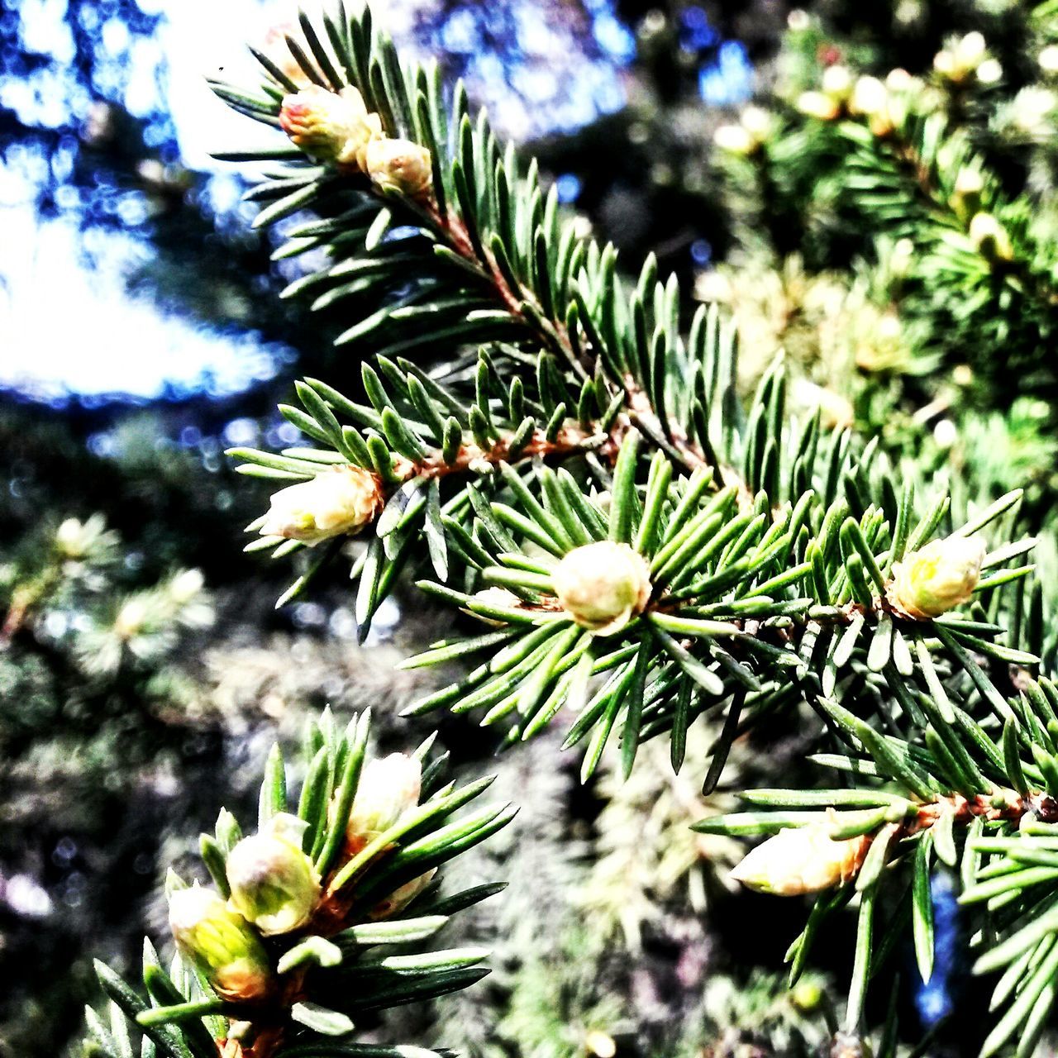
For the scaly bud sheath located at (802, 861) versus the spot at (549, 293), closer to the camera is the scaly bud sheath located at (802, 861).
Seen from the camera, the bud cluster located at (288, 888) lies at a depth of 9.5cm.
Of the spot at (279, 81) and the spot at (317, 524), the camera is farther from the spot at (279, 81).
